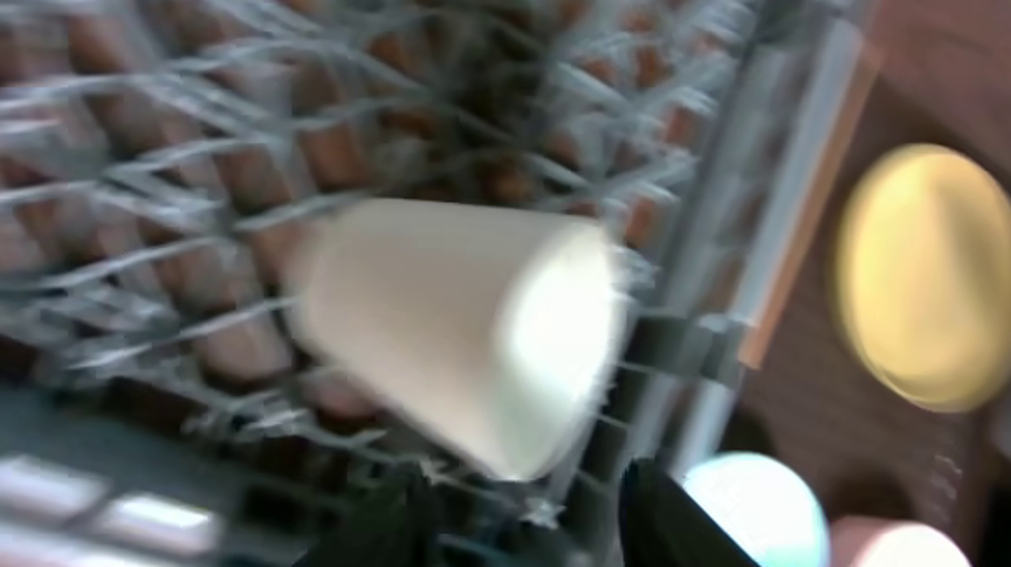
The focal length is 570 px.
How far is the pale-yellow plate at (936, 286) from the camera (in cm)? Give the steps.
True span: about 19.1 cm
Edge pixels: (935, 145), (935, 409)
Span in pixels = 409 - 145 = 264 px
Distance from the camera = focal length * true span / span in pixels = 570 * 19.1 / 264 = 41.2 cm
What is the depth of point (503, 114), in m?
0.302
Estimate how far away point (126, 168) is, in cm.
24.2
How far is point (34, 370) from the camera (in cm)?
23.3
